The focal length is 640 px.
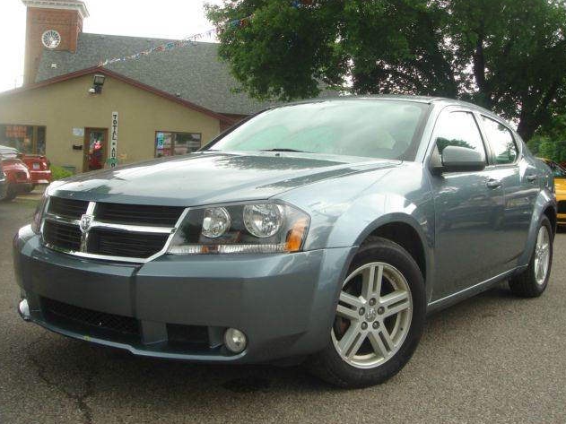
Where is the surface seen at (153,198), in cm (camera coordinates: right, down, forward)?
(-55, -6, 274)

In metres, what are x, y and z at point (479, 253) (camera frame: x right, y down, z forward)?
(1.20, 0.25, 3.95)

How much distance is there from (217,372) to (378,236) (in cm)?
105

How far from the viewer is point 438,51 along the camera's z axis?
925 inches

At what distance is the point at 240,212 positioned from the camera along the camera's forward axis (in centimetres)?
268

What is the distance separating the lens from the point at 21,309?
3200 millimetres

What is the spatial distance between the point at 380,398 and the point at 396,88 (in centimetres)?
2310

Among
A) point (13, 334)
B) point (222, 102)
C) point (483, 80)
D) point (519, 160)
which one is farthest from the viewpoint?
point (222, 102)

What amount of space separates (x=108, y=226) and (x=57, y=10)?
46.3 metres

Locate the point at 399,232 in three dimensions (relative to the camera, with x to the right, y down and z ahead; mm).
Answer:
(608, 108, 3361)

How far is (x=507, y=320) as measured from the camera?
14.9 ft

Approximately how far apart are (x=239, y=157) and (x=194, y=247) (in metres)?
1.16

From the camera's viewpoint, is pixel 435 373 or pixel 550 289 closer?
pixel 435 373

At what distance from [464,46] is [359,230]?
22.1m

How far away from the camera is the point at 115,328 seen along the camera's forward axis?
2.81 m

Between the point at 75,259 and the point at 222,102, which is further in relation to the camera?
the point at 222,102

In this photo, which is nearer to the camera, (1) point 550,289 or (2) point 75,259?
(2) point 75,259

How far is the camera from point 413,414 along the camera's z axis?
2784 millimetres

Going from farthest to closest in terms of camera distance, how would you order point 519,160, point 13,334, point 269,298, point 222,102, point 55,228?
1. point 222,102
2. point 519,160
3. point 13,334
4. point 55,228
5. point 269,298

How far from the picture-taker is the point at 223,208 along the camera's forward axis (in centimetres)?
268

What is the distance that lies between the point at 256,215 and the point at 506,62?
2294 cm

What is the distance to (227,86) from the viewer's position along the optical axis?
1419 inches

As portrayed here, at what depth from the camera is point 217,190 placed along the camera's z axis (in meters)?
2.77
